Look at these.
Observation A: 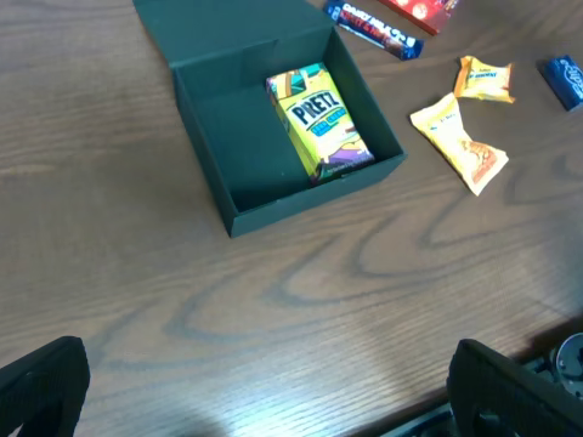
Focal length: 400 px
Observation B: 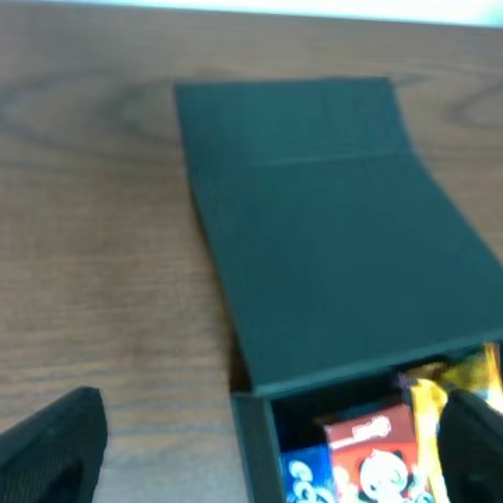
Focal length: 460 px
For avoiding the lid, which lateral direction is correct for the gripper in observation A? right
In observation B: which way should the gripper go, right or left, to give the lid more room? left
